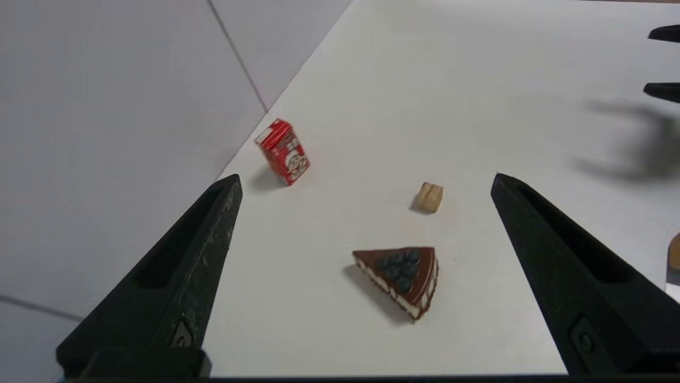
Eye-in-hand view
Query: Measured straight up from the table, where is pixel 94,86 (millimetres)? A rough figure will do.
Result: 221
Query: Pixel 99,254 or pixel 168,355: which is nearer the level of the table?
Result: pixel 99,254
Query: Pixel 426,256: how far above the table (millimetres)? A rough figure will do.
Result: 44
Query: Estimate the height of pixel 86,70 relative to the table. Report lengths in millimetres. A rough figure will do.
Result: 237
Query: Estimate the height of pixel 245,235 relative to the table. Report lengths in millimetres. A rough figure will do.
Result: 0
